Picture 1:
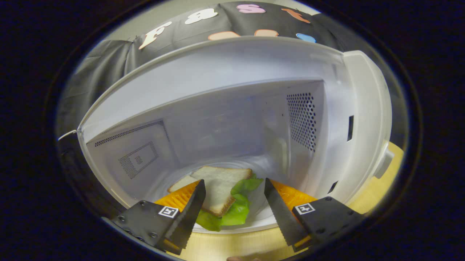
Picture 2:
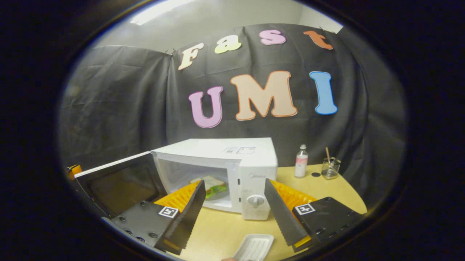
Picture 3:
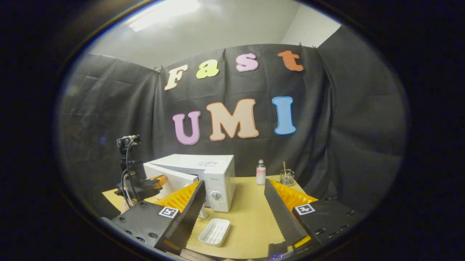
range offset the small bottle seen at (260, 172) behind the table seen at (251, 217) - 32.2 centimetres
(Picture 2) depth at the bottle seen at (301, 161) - 48.3 centimetres
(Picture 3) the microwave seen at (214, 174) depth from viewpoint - 38.8 centimetres
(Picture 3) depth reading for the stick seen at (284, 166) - 68.9 centimetres
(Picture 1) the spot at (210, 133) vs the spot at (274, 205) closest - the spot at (274, 205)
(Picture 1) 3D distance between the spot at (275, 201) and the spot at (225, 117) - 27.5 centimetres
